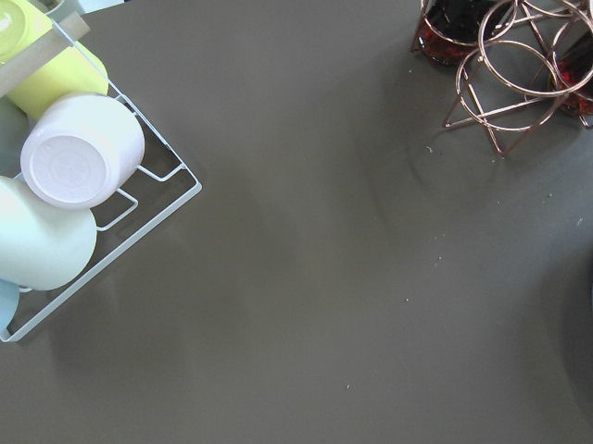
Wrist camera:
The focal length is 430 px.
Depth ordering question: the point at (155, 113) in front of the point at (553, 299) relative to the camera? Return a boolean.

False

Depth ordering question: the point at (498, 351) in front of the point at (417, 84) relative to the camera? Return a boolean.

True

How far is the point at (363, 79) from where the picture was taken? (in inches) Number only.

17.4

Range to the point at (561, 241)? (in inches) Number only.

15.5

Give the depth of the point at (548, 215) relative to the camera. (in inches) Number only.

15.7

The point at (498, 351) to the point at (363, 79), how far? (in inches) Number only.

11.4

